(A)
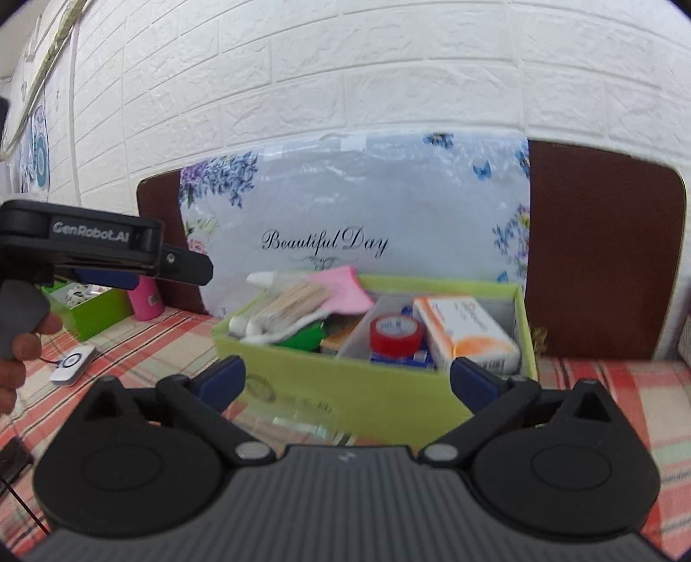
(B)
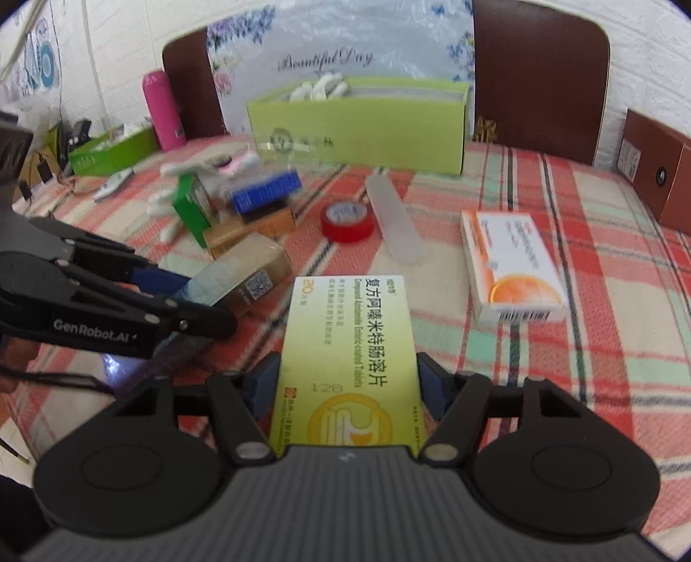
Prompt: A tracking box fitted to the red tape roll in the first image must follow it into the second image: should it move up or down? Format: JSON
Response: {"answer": "up"}

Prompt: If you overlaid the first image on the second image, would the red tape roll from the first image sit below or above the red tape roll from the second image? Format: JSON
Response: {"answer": "below"}

